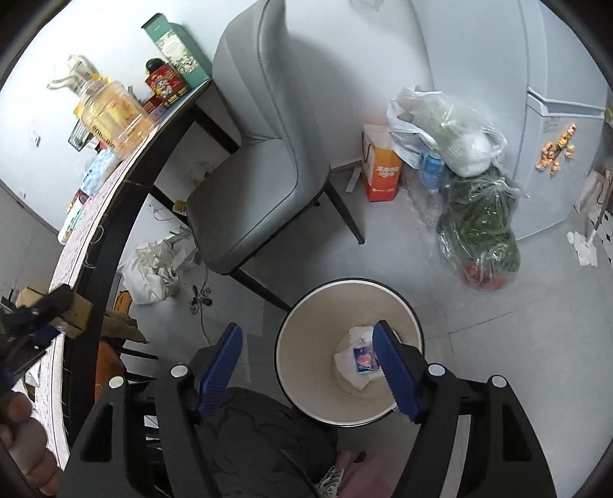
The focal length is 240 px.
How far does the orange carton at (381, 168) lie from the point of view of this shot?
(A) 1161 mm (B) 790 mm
(B) 790 mm
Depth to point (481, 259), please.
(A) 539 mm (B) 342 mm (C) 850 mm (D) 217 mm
(A) 539 mm
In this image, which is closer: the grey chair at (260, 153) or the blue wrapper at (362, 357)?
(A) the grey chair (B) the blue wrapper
(B) the blue wrapper
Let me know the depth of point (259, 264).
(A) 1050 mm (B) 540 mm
(A) 1050 mm
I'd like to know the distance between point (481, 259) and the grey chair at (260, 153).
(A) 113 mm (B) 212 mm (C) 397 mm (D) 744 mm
(D) 744 mm
